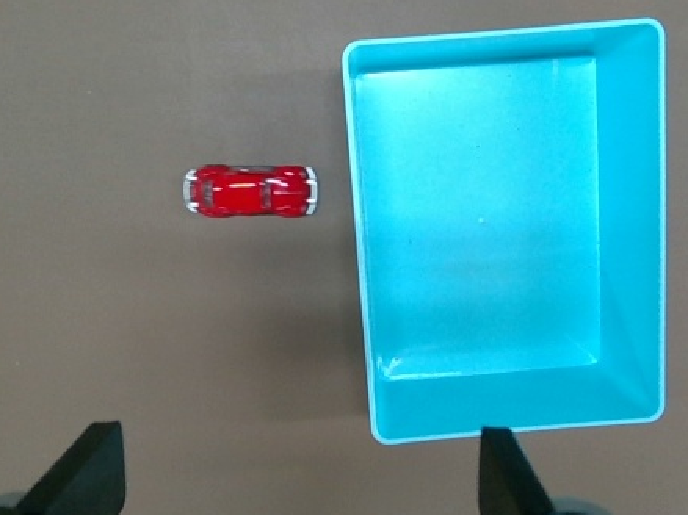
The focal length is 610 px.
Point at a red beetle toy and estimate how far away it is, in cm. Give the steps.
Location: (249, 191)
Opposite edges: (184, 190), (317, 190)
Span in pixels = 317 - 184 = 133 px
True span ~ 11.7 cm
Distance from the camera = focal length * true span / span in pixels = 610 * 11.7 / 133 = 53.7 cm
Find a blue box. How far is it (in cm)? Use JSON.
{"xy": [633, 219], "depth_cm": 50.3}
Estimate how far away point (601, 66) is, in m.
0.536
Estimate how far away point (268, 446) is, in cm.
59.9
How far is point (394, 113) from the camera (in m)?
0.553
